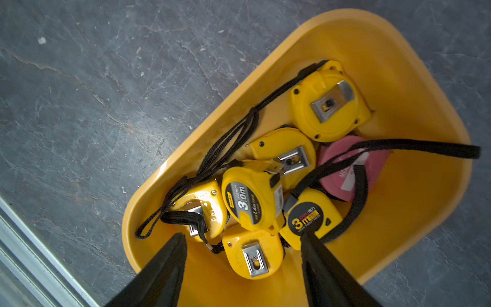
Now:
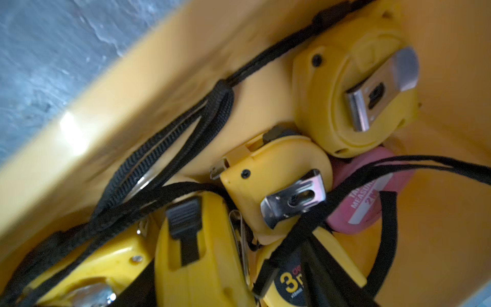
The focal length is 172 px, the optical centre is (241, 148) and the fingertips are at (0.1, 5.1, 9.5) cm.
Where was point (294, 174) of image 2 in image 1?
[288, 147]
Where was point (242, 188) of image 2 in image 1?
[260, 152]
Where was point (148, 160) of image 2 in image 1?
[220, 147]
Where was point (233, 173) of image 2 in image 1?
[255, 143]
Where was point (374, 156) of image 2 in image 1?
[343, 141]
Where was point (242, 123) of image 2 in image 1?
[265, 128]
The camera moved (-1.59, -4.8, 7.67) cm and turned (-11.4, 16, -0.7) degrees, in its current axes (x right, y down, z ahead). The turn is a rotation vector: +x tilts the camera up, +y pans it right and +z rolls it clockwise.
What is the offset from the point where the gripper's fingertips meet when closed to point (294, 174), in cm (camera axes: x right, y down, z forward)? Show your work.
Match in image 1: (288, 147)
Lens distortion: small
Corrected for the turn = (288, 147) rotated by (11.4, -16, 0.7) degrees = (239, 113)
Shift in y = 113 - 174 = -61 px
Pixels from centre = 113 - 148 = -35 px
Depth = (focal length × move down - pixels from centre × move ahead) / shift = (172 × (-4.8) - (-35) × 7.67) / (-61) = (-825.6 - (-268.45)) / (-61) = -557.15 / (-61) = 9.1 cm
Right of the camera = (x - centre x) × depth / focal length = (294 - 241) × 9.1 / 172 = 2.8 cm
Down from the camera = (y - centre y) × depth / focal length = (174 - 148) × 9.1 / 172 = 1.4 cm
From the fingertips = (right, down, depth) - fingertips = (2.8, 1.4, 9.1) - (0.1, 5.1, 9.5) = (2.7, -3.7, -0.4) cm
Between the fingers? no
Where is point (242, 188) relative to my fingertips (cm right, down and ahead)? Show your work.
Match in image 1: (260, 152)
Lens distortion: small
Corrected for the turn = (260, 152) rotated by (11.4, -16, 0.7) degrees = (212, 117)
Shift in y = 117 - 188 = -71 px
Pixels from centre = 117 - 148 = -31 px
Depth = (focal length × move down - pixels from centre × move ahead) / shift = (172 × (-4.8) - (-31) × 7.67) / (-71) = (-825.6 - (-237.77)) / (-71) = -587.83 / (-71) = 8.3 cm
Right of the camera = (x - centre x) × depth / focal length = (242 - 241) × 8.3 / 172 = 0.0 cm
Down from the camera = (y - centre y) × depth / focal length = (188 - 148) × 8.3 / 172 = 1.9 cm
From the fingertips = (right, down, depth) - fingertips = (0.0, 1.9, 8.3) - (0.1, 5.1, 9.5) = (-0.1, -3.2, -1.2) cm
Between the fingers? no
